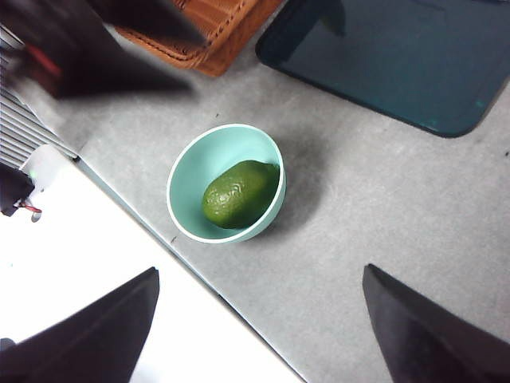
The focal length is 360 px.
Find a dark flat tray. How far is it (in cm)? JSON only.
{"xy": [398, 57], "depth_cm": 37.1}
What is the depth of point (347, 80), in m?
0.38
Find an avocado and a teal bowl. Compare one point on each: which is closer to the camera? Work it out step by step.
Avocado: at (240, 194), depth ≈ 32.4 cm
Teal bowl: at (186, 172), depth ≈ 36.4 cm
Comparison: 32.4 < 36.4
Closer: avocado
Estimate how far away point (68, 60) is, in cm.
21.3
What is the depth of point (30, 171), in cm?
52.7
